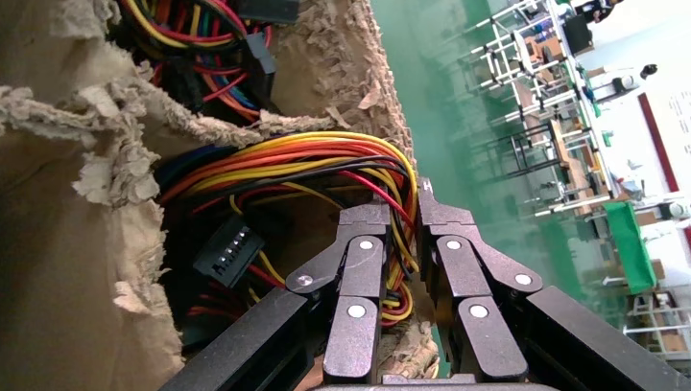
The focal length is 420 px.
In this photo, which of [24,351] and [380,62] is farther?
[380,62]

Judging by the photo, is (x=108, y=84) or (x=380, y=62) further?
(x=380, y=62)

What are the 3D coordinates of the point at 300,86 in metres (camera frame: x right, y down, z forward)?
(-0.019, -0.048, 0.185)

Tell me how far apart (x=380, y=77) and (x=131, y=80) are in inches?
3.61

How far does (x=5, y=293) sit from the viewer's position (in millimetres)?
130

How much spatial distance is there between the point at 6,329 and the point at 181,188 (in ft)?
0.209

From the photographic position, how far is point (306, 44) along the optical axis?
7.23 inches

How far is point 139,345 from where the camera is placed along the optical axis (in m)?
0.100

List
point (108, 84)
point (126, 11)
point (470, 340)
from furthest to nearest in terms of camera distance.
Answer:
point (126, 11) → point (108, 84) → point (470, 340)

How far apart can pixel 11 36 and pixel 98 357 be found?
0.322 ft

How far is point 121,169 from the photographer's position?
10.3 centimetres

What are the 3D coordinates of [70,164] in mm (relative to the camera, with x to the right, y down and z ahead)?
(-68, -8, 108)

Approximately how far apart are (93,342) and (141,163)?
0.153 feet

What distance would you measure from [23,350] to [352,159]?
0.112m

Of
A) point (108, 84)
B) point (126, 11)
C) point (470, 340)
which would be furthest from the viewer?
point (126, 11)

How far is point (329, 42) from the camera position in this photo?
0.588 ft

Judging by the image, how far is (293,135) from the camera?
0.485 feet

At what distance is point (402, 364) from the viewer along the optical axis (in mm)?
139

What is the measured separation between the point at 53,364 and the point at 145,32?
10.4cm

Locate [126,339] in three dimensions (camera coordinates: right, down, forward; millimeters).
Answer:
(-51, 34, 102)

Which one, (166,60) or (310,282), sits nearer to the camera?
(310,282)

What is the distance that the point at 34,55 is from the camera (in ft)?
0.409

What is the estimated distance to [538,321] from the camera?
8.9cm
